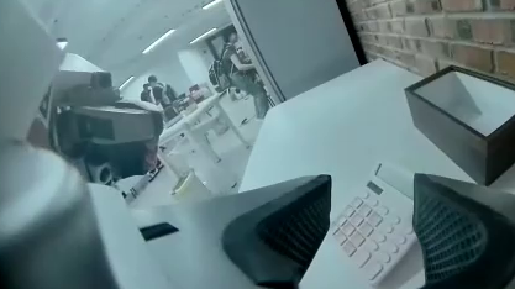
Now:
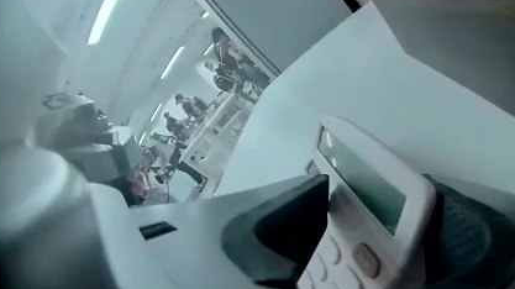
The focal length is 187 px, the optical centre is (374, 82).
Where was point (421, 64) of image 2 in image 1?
[423, 136]
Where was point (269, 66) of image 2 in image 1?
[275, 87]
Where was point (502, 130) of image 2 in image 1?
[459, 177]
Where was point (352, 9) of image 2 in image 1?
[360, 59]
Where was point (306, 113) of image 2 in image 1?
[337, 148]
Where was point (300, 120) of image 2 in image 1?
[332, 152]
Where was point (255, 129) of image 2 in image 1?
[273, 147]
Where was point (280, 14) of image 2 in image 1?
[299, 46]
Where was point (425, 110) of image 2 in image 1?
[425, 163]
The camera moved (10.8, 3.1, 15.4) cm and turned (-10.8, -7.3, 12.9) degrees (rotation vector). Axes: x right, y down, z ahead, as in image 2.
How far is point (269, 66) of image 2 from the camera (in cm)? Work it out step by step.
Same point in image 1: (275, 87)
Lens distortion: too large to triangulate
Estimated depth: about 87.9 cm
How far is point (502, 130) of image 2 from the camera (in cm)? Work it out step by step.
Same point in image 1: (459, 177)
Lens distortion: too large to triangulate
Estimated depth: about 10.2 cm
